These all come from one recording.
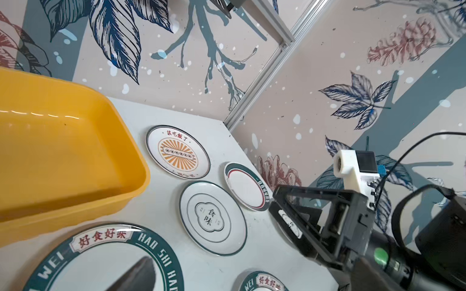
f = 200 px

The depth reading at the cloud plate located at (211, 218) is 482 millimetres.
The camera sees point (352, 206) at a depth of 183 millimetres.
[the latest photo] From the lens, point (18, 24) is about 404 millimetres away.
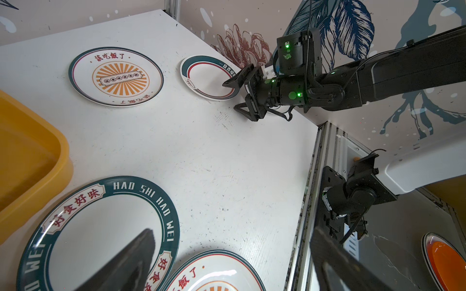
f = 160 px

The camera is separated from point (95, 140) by 303 millimetres.
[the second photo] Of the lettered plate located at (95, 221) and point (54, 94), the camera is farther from point (54, 94).
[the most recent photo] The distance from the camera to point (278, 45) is 293 millimetres.
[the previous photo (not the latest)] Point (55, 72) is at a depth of 479 millimetres.
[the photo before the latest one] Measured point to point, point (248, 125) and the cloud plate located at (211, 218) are 502 millimetres apart.
